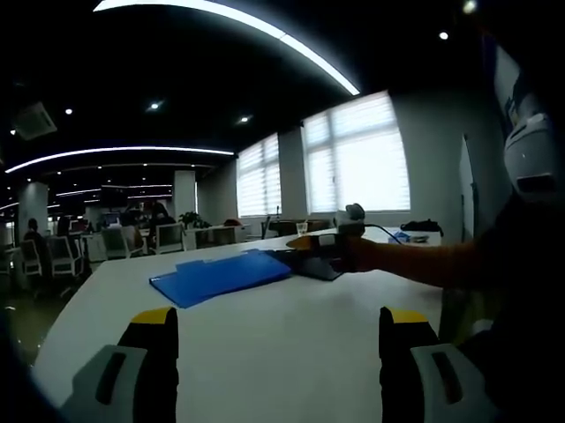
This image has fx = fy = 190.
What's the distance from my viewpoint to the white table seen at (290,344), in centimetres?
24.2 centimetres
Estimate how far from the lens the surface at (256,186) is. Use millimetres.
4936 millimetres
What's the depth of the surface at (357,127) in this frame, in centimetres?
244.0 centimetres
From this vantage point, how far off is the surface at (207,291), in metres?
0.434 metres
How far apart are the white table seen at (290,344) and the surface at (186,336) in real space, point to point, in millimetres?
178 millimetres
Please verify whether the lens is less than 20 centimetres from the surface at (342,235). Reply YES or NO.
NO
